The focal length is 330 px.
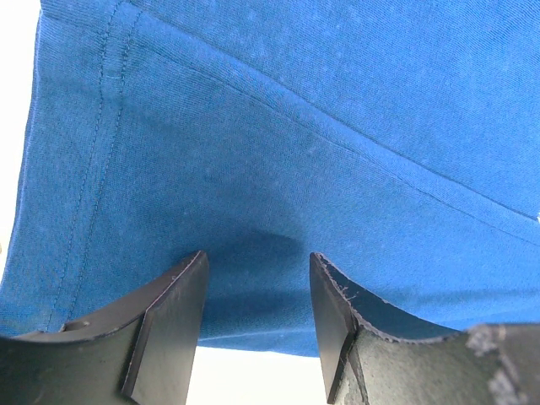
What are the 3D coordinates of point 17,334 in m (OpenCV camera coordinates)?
(-0.107, 0.053, 0.134)

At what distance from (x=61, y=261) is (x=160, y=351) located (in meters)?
0.07

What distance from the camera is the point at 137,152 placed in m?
0.12

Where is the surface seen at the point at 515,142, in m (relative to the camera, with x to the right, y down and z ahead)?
(0.129, -0.034, 0.175)

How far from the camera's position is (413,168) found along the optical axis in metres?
0.16

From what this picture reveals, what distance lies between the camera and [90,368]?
5.3 cm

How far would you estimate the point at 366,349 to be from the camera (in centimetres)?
6.2

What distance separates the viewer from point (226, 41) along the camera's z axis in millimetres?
123

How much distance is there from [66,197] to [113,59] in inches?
2.09

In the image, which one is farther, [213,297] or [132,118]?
[213,297]

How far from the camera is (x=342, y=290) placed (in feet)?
0.32

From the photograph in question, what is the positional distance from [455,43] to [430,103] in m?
0.03

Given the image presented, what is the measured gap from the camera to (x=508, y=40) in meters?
0.15

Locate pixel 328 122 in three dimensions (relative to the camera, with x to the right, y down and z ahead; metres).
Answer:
(0.023, -0.035, 0.141)

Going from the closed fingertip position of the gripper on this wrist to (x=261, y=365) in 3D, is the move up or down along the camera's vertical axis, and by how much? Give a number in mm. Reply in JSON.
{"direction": "down", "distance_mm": 66}

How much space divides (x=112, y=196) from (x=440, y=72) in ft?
0.50

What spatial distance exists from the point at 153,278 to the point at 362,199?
0.10m

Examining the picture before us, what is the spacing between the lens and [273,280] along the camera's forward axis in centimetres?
16.3

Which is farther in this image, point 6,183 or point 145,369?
point 6,183

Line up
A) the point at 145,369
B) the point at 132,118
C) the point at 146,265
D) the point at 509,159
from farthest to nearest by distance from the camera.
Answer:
1. the point at 509,159
2. the point at 146,265
3. the point at 132,118
4. the point at 145,369

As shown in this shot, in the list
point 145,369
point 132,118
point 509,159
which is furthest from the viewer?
point 509,159

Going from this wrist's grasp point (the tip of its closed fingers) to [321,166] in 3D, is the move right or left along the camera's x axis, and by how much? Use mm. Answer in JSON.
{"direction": "right", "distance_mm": 29}

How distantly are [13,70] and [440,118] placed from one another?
0.18 meters

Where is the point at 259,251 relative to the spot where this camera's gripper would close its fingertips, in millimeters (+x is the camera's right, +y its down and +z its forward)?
(1, -3, 7)

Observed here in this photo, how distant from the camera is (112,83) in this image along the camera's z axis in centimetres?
11.0

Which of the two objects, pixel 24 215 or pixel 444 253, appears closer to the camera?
pixel 24 215

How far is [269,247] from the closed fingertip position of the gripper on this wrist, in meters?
0.01
